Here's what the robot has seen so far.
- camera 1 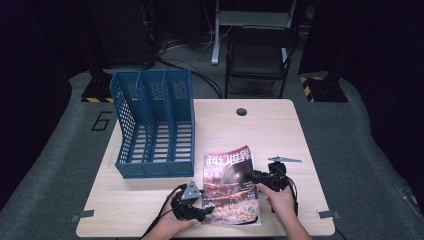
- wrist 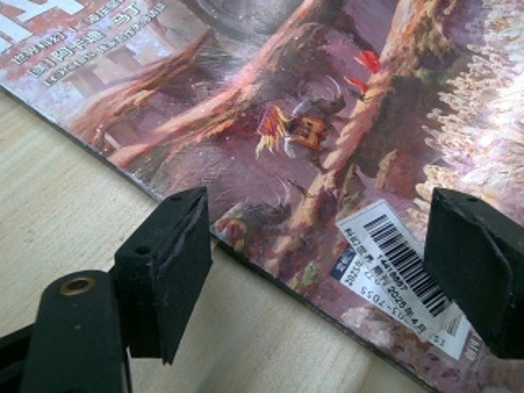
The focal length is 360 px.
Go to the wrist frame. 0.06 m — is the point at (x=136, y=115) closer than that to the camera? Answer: no
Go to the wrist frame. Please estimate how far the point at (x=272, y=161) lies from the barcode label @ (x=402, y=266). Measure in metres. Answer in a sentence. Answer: Between the point at (x=272, y=161) and the barcode label @ (x=402, y=266), the distance is 0.053 m.
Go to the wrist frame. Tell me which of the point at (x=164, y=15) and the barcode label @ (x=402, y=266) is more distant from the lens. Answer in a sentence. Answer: Out of the point at (x=164, y=15) and the barcode label @ (x=402, y=266), the one further from the camera is the point at (x=164, y=15).
